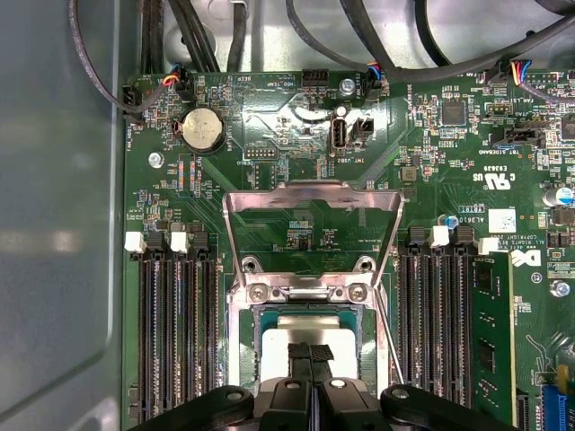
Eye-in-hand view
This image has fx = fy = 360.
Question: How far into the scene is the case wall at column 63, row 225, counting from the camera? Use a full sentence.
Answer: The camera is separated from the case wall at column 63, row 225 by 13.4 centimeters.

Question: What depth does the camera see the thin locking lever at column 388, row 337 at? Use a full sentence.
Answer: The camera is separated from the thin locking lever at column 388, row 337 by 16.8 centimeters.

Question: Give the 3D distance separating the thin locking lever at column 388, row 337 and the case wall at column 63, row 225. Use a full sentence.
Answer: Measured in 3D, the distance from the thin locking lever at column 388, row 337 to the case wall at column 63, row 225 is 14.7 centimeters.

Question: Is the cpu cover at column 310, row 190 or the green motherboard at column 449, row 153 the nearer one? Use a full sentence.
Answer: Of the green motherboard at column 449, row 153 and the cpu cover at column 310, row 190, the one nearer the lens is the cpu cover.

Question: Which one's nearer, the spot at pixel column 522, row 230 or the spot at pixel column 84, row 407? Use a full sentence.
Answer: Between the spot at pixel column 522, row 230 and the spot at pixel column 84, row 407, the one more in the foreground is the spot at pixel column 84, row 407.

